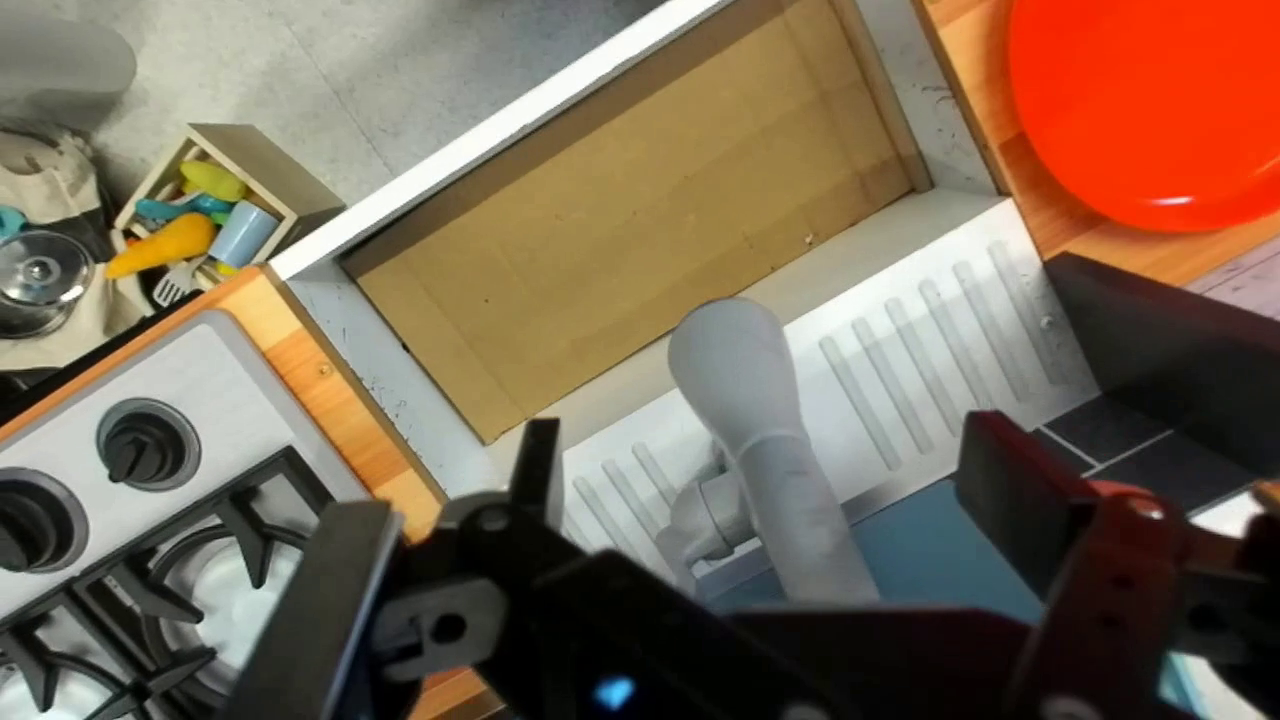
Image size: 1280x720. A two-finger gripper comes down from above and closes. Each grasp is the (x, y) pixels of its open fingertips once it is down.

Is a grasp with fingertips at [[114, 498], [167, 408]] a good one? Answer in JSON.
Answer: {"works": true}

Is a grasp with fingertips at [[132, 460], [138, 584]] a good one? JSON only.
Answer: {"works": false, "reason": "finger_hits_object"}

